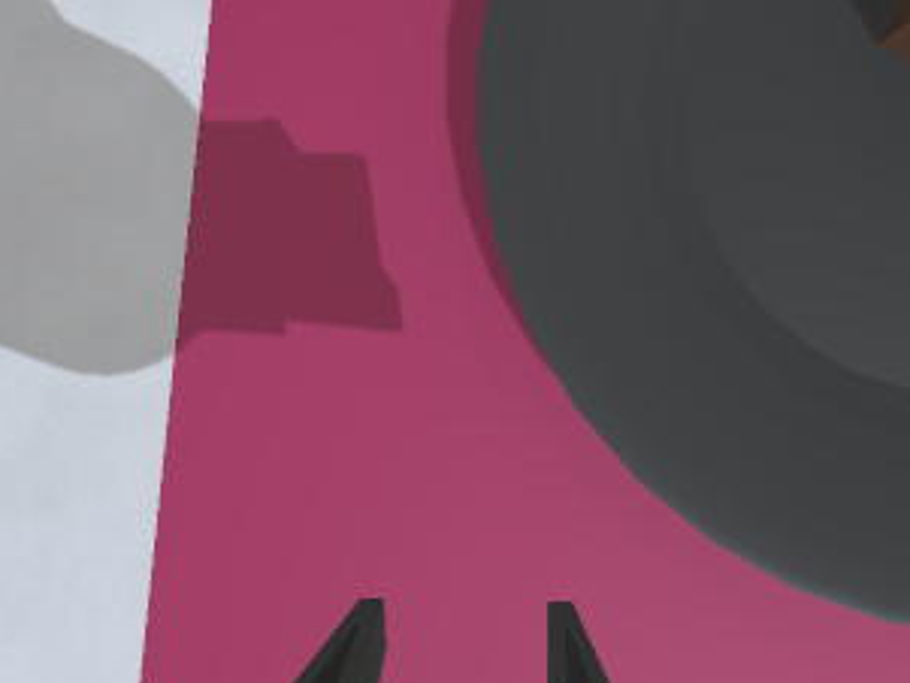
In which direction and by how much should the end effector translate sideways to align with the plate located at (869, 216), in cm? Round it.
Around 8 cm right.
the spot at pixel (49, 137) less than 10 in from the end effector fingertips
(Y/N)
Y.
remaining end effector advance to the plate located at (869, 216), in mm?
89 mm.
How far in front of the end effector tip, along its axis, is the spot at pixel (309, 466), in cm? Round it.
About 7 cm.
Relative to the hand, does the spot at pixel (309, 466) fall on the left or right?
That's left.
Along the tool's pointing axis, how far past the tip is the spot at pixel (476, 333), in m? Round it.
It's 0.08 m.
